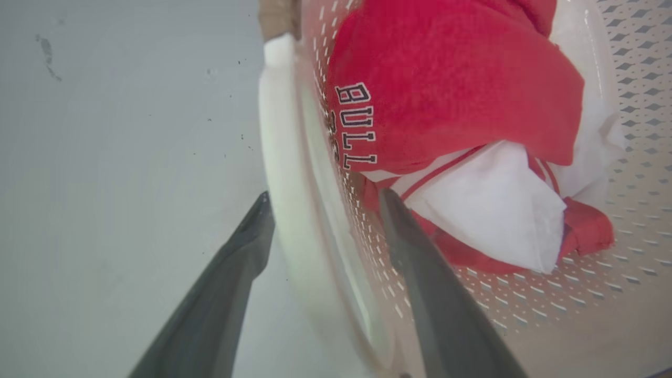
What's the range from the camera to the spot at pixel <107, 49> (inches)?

9.2

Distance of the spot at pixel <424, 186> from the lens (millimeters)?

162

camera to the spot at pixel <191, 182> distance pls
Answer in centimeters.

25.5

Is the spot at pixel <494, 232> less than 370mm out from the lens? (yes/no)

yes

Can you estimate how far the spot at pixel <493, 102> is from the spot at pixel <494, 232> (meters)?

0.077

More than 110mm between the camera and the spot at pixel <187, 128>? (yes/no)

yes

